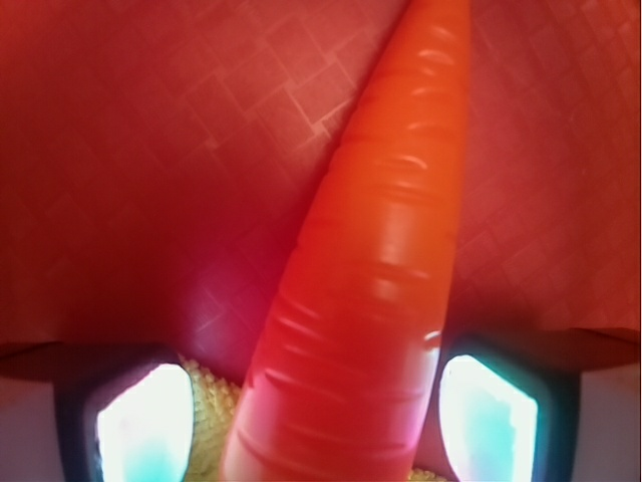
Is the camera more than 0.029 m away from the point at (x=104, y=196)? Yes.
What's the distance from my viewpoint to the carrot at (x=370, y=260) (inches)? About 1.8 in from the camera.
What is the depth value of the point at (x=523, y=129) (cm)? Somewhere near 6.1 cm.
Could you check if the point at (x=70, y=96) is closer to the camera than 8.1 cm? Yes.
